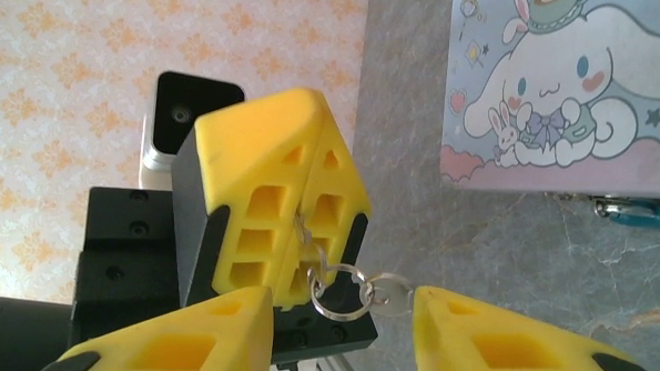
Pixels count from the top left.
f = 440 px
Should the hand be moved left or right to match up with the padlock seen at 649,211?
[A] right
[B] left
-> [A]
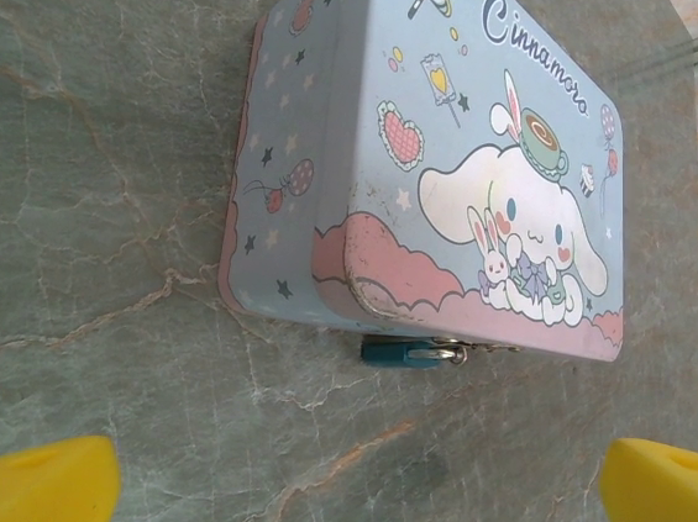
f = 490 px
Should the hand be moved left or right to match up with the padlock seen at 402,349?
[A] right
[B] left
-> [A]
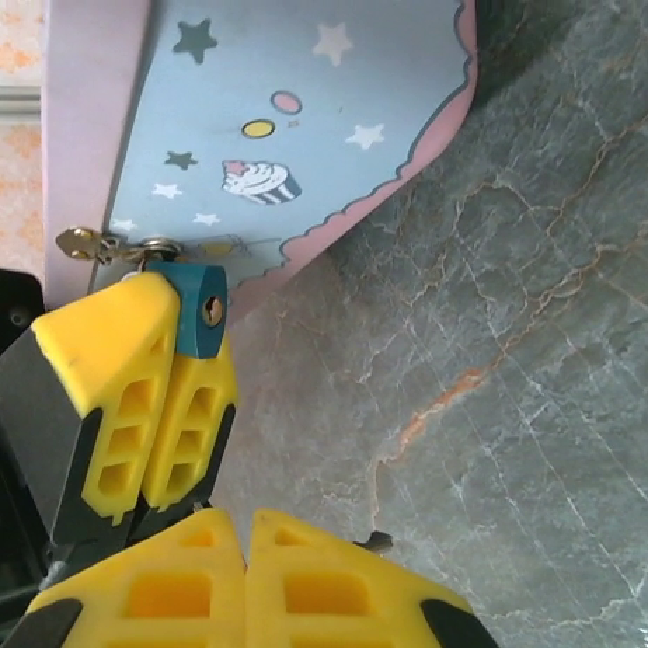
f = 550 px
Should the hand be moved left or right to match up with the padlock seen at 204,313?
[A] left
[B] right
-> [A]
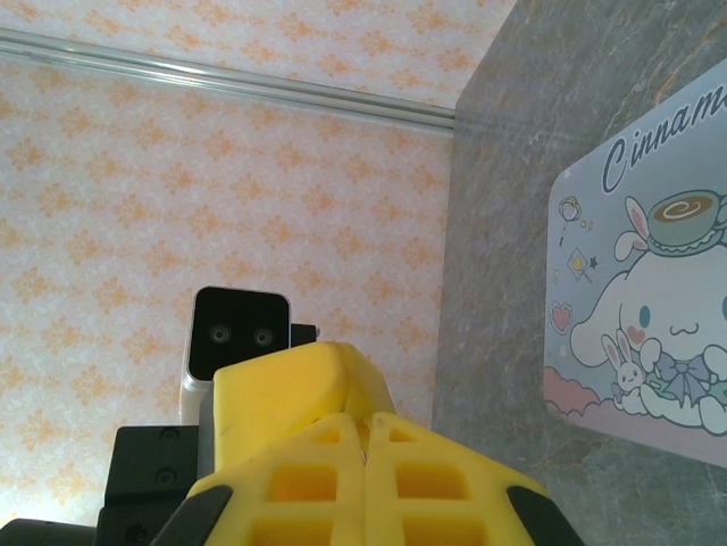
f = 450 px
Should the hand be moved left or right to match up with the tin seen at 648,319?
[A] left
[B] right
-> [B]
